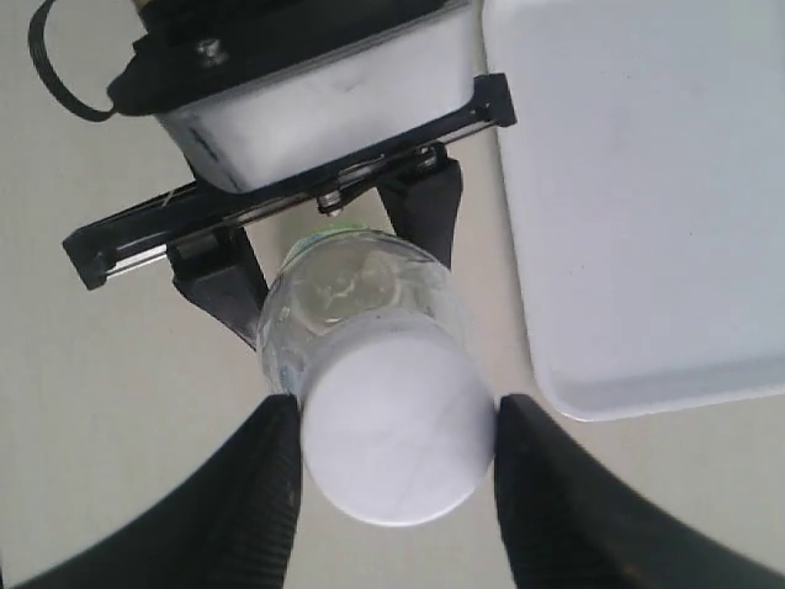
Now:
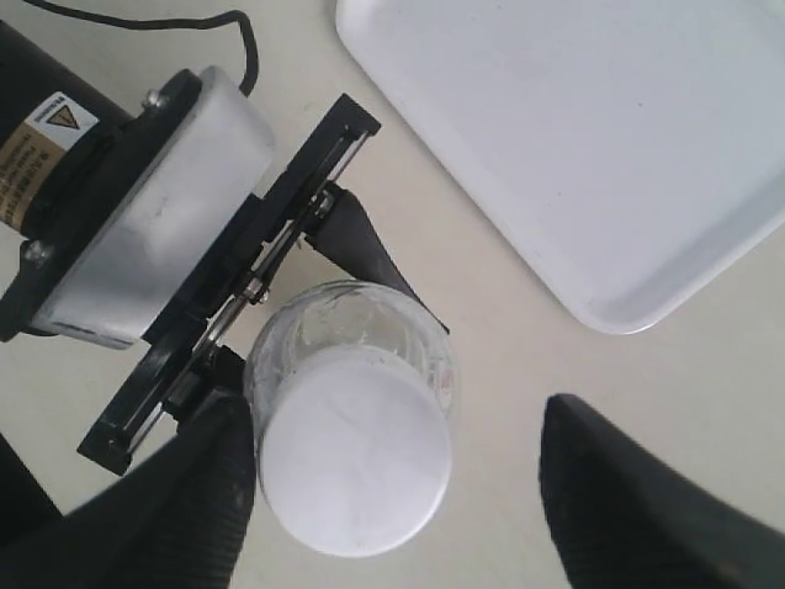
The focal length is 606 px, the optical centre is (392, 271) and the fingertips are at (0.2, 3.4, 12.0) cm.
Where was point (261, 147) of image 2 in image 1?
[464, 87]
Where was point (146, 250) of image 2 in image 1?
[315, 117]
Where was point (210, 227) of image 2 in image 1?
[370, 134]
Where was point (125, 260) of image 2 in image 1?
[291, 114]
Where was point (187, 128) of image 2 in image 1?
[425, 28]
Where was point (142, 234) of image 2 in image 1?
[322, 99]
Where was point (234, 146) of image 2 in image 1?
[448, 70]
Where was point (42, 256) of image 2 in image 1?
[214, 58]
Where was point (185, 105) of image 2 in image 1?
[431, 3]
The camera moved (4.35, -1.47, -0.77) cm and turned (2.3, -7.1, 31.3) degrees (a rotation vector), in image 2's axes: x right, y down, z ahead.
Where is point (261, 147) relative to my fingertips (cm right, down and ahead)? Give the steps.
In image 1: (464, 87)
Lens distortion: small
Corrected for the turn = (464, 87) rotated by (-2.3, 7.1, -31.3) degrees = (436, 80)
Shift in x = 436 − 261 = 175 px
Pixels from centre = 436 − 392 = 44 px
Depth = (focal length × move right − pixels from centre × move ahead) / shift = (606 × 4.35 − 44 × (-0.77)) / 175 = (2636.1 − (-33.88)) / 175 = 2669.98 / 175 = 15.3 cm
Right of the camera = (x − centre x) × depth / focal length = (261 − 392) × 15.3 / 606 = -3.3 cm
Down from the camera = (y − centre y) × depth / focal length = (147 − 271) × 15.3 / 606 = -3.1 cm
From the fingertips = (right, down, depth) − fingertips = (-3.3, -3.1, 15.3) − (0.2, 3.4, 12.0) = (-3.5, -6.5, 3.3) cm
Between the fingers? no
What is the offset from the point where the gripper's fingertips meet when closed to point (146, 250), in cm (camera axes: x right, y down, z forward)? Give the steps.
In image 1: (315, 117)
Lens distortion: small
Corrected for the turn = (315, 117) rotated by (-2.3, 7.1, -31.3) degrees = (327, 185)
Shift in x = 327 − 146 = 181 px
Pixels from centre = 327 − 392 = -65 px
Depth = (focal length × move right − pixels from centre × move ahead) / shift = (606 × 4.35 − (-65) × (-0.77)) / 181 = (2636.1 − 50.05) / 181 = 2586.05 / 181 = 14.3 cm
Right of the camera = (x − centre x) × depth / focal length = (146 − 392) × 14.3 / 606 = -5.8 cm
Down from the camera = (y − centre y) × depth / focal length = (250 − 271) × 14.3 / 606 = -0.5 cm
From the fingertips = (right, down, depth) − fingertips = (-5.8, -0.5, 14.3) − (0.2, 3.4, 12.0) = (-6.0, -3.9, 2.3) cm
Between the fingers? no
